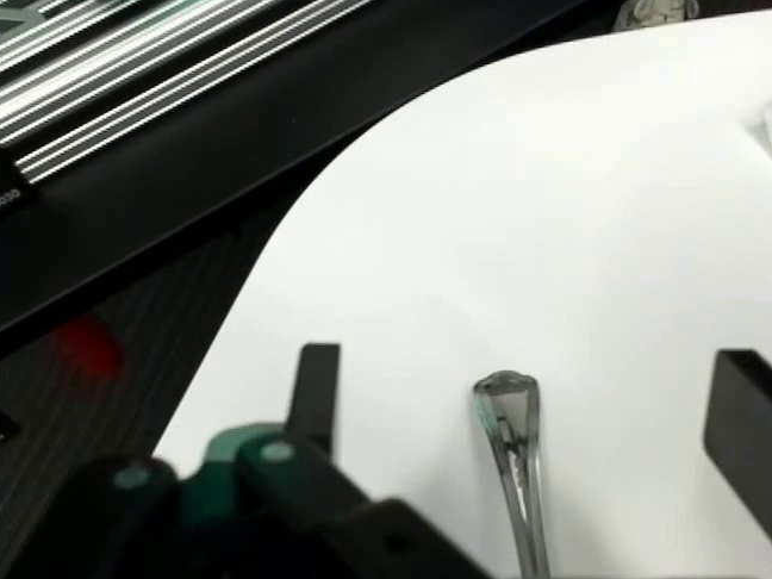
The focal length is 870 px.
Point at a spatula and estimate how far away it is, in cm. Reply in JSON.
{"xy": [521, 469], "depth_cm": 25.7}
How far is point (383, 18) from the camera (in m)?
0.361
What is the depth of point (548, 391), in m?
0.269
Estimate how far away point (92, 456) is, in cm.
112.0
